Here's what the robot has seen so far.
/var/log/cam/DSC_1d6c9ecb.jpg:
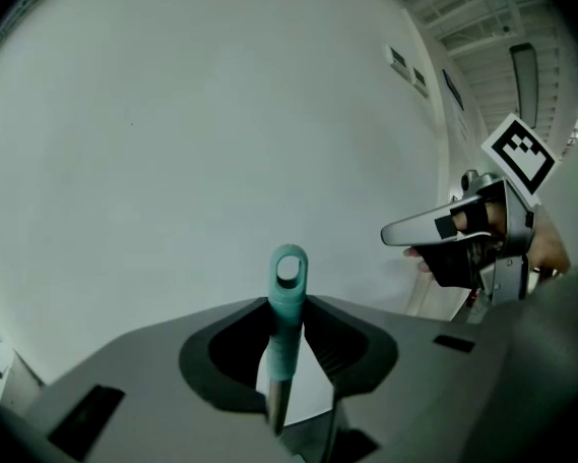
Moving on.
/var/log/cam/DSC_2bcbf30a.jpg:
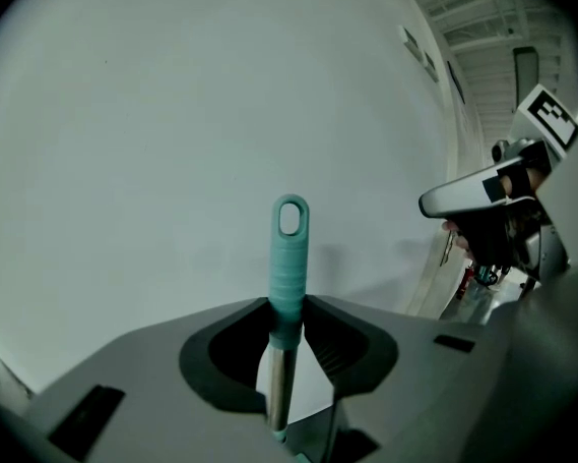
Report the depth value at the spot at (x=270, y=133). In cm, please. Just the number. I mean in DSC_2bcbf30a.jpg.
13.0
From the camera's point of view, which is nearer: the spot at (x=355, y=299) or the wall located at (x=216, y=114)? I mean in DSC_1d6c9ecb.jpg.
wall located at (x=216, y=114)
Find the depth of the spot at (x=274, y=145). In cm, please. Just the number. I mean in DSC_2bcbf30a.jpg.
13.5
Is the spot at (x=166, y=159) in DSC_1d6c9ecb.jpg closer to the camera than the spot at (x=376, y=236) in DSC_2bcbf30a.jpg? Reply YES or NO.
YES
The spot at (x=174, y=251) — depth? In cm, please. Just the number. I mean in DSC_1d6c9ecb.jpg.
18.4
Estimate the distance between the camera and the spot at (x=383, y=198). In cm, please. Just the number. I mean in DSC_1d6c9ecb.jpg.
29.8
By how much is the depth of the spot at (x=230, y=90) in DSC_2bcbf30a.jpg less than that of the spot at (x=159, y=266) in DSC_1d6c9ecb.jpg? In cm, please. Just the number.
7.6
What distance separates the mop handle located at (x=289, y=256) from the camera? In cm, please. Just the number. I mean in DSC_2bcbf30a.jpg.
9.0
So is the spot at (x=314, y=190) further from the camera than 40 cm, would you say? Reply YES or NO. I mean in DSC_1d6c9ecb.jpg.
NO
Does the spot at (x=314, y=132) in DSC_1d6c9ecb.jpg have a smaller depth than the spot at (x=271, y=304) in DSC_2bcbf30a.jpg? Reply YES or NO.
NO
